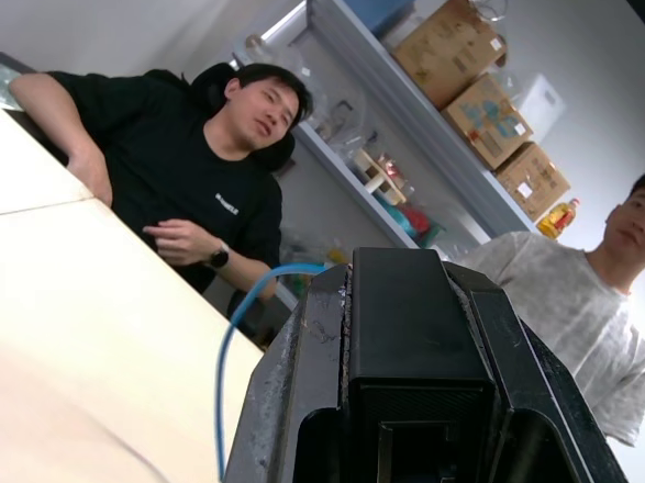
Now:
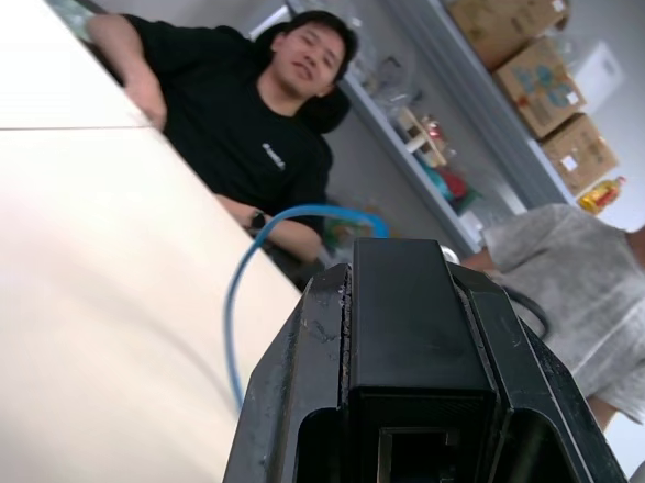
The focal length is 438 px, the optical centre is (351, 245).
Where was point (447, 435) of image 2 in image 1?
on the gripper
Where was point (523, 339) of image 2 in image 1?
on the gripper
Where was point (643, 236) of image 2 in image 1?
[601, 254]
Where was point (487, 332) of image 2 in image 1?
on the gripper
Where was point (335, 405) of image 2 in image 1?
on the gripper
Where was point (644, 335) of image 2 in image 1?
[620, 352]
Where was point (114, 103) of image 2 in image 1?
[50, 176]
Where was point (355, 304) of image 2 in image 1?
on the gripper
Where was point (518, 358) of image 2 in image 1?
on the gripper
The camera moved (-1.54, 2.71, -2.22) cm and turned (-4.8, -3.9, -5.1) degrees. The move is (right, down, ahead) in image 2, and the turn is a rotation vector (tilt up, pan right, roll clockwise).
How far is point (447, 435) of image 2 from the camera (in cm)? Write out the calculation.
Same point in image 1: it moves with the camera, so can't triangulate
Depth ≈ 6.0 cm
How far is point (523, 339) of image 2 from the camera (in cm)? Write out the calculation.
Same point in image 1: it moves with the camera, so can't triangulate
Depth ≈ 6.8 cm
